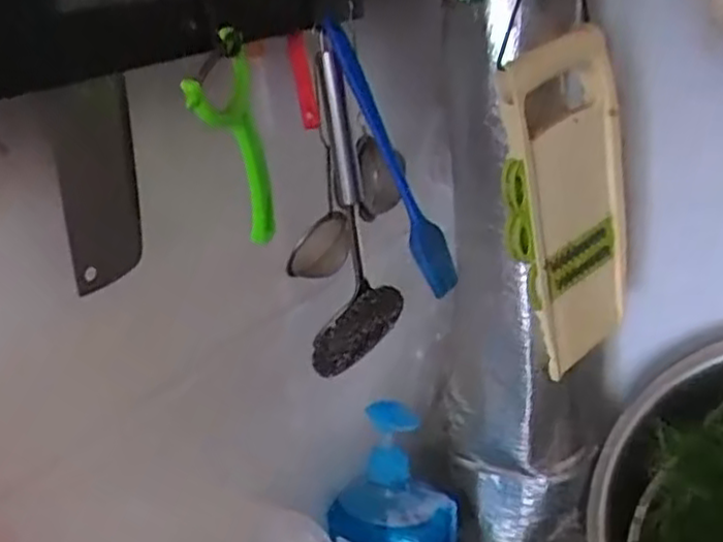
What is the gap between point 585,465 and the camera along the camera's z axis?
28.12 inches

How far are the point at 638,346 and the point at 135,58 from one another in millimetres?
653

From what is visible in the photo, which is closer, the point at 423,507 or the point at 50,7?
the point at 50,7

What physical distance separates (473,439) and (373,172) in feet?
0.935

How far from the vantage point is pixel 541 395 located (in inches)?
26.16

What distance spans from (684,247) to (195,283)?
48.2 cm

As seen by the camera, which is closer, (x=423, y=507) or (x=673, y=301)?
(x=423, y=507)

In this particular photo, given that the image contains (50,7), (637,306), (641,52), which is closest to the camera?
(50,7)

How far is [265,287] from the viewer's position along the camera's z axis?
63.3 centimetres

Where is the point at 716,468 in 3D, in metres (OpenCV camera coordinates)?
(0.298, 0.166, 0.635)

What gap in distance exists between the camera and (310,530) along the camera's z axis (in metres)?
0.566

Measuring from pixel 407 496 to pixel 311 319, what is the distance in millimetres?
177

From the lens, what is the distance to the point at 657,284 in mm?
783

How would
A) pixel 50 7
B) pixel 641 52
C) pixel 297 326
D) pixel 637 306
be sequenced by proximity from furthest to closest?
pixel 637 306, pixel 297 326, pixel 641 52, pixel 50 7

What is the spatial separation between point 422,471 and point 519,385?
210mm

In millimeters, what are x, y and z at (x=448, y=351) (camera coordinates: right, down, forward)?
(86, 79, 741)

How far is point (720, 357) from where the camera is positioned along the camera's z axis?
2.343 feet

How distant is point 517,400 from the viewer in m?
0.675

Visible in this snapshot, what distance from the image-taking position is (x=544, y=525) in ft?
2.341

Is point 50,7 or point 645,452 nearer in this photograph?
point 50,7

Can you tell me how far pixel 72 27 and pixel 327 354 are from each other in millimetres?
300

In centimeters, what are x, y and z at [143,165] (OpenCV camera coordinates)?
(-16.8, -8.1, 58.0)

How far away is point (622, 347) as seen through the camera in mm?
836
